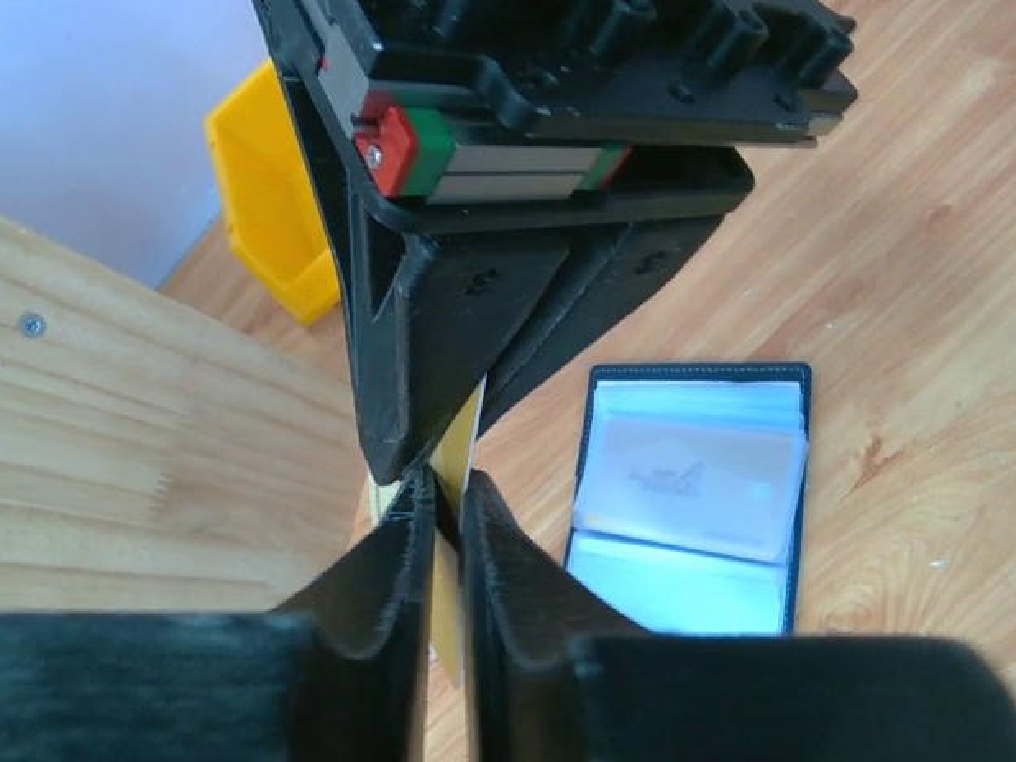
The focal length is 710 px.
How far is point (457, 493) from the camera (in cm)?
13.7
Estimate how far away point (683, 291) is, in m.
0.35
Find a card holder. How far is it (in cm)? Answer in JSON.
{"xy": [681, 549], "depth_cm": 30.7}
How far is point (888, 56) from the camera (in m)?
0.33
